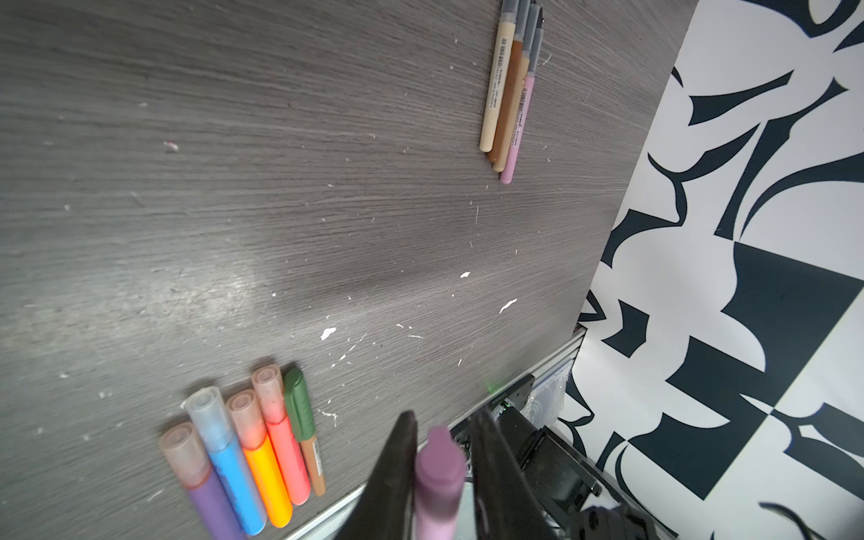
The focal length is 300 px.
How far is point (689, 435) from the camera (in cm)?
55.0
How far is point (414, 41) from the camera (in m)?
0.176
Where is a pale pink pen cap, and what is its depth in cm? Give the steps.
Pixel: (181, 445)
Opposite edges: (172, 428), (202, 483)
Span in pixels = sqrt((202 - 172)^2 + (483 - 428)^2) = 63 px
Real span ≈ 3.6 cm
Distance = focal length * real span / span in pixels = 300 * 3.6 / 63 = 17.1 cm
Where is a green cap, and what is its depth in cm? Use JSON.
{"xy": [301, 417], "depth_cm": 20.6}
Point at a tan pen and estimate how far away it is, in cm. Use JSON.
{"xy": [520, 62], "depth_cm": 22.3}
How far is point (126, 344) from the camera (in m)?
0.139
